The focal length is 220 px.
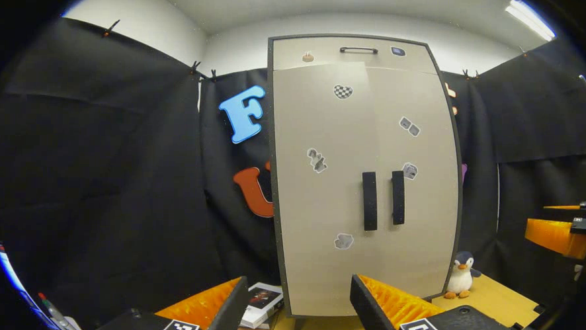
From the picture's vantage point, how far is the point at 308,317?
1.563 feet

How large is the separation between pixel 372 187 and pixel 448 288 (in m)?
0.643

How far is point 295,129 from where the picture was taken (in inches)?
19.97

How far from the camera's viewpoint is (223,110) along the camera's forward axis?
3.768ft

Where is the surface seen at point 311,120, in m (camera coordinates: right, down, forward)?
(0.044, -0.121, 0.504)

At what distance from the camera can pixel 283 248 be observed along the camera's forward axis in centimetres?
49.9

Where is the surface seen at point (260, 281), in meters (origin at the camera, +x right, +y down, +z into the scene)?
(-0.214, 0.801, 1.123)

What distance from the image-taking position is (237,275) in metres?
1.128

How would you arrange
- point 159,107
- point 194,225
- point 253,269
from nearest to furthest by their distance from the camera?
point 159,107, point 194,225, point 253,269

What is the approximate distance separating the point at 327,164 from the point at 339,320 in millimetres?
632

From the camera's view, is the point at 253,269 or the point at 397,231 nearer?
the point at 397,231

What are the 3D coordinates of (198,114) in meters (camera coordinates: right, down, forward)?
(-0.526, -0.333, 1.088)

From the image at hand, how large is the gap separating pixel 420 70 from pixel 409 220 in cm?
49.3

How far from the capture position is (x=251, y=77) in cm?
114.2

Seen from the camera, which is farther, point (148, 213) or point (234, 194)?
point (234, 194)

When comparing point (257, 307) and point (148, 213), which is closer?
point (257, 307)

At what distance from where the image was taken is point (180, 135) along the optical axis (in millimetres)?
946

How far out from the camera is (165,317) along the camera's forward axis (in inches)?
2.69

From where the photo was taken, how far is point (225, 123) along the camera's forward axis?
1.150 m

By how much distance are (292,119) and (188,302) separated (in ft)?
1.561

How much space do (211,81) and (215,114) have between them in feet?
0.856

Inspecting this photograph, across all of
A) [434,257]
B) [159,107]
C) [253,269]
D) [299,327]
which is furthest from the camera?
[253,269]

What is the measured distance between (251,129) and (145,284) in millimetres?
1012
